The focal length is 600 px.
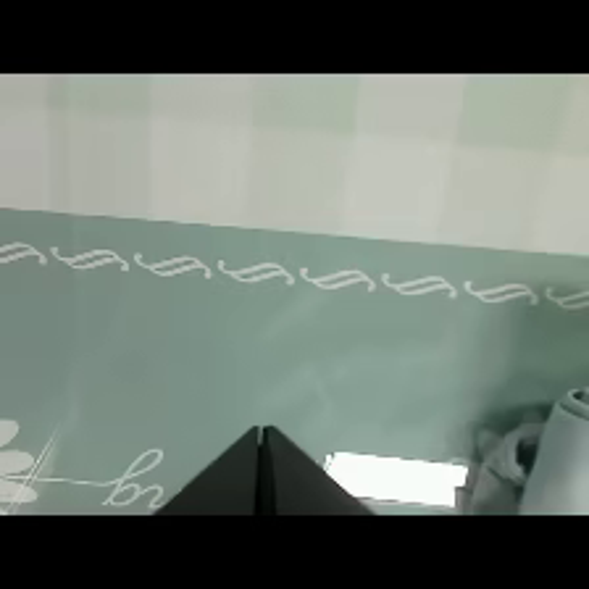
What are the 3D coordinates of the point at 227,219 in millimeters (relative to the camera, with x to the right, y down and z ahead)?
(-13, -48, 267)

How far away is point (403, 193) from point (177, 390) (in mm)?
144

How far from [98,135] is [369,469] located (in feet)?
0.703

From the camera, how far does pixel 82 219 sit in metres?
0.267

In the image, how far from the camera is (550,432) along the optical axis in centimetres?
29.5

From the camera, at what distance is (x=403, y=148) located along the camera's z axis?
0.254 m

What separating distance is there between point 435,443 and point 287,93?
0.191m

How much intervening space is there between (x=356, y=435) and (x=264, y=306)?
8.8 cm

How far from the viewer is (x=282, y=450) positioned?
0.559 feet

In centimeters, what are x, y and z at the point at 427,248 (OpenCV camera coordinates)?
(7.8, -3.6, 27.3)

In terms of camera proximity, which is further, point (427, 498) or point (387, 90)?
point (427, 498)

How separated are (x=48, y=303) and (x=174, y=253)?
6.6cm

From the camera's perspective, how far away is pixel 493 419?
1.025 feet

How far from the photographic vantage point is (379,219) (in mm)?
267

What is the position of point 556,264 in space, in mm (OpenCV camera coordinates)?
(138, -29, 277)

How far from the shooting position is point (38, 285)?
0.917 ft

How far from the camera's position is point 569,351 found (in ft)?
0.971

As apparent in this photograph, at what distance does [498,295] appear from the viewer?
28.4 centimetres

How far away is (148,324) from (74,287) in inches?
1.49
